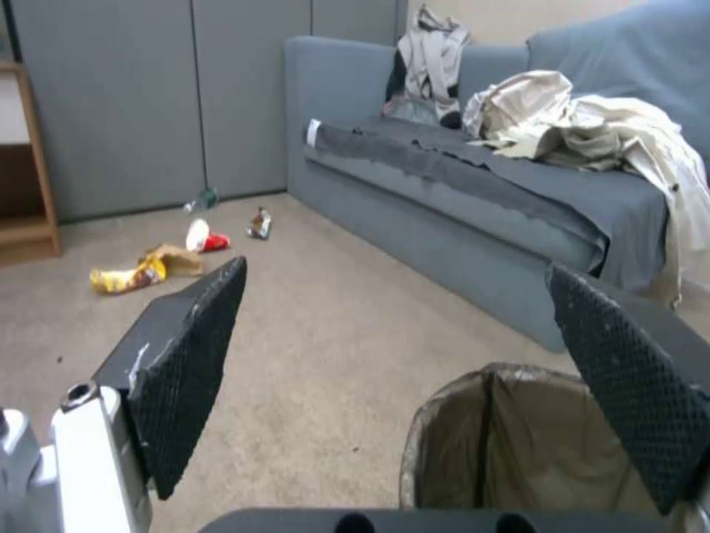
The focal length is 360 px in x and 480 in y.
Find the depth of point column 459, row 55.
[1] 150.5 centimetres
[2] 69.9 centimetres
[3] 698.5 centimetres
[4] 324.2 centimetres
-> [1]
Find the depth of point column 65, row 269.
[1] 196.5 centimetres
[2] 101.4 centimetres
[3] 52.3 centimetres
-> [2]
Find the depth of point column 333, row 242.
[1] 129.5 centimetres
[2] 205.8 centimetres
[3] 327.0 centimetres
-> [1]
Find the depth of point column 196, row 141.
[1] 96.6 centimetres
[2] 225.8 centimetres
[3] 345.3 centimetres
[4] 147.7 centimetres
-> [4]
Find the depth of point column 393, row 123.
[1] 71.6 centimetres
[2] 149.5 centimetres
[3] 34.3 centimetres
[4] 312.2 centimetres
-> [2]
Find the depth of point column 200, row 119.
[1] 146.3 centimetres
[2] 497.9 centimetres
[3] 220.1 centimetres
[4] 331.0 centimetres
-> [1]
